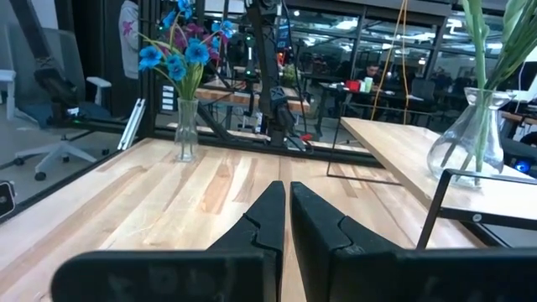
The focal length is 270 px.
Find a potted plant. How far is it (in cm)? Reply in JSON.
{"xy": [466, 150], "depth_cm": 28.2}
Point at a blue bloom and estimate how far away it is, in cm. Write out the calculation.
Location: (196, 53)
Opposite edges: (185, 52), (209, 54)
Span in the image = √((209 - 185)² + (54 - 52)²) = 24 px
Physical span ≈ 4.1 cm
Distance from the camera = focal length × physical span / span in the image = 270 × 4.1 / 24 = 46.1 cm
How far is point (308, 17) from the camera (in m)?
4.65
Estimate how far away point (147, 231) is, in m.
0.39
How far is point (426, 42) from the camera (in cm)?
455.2
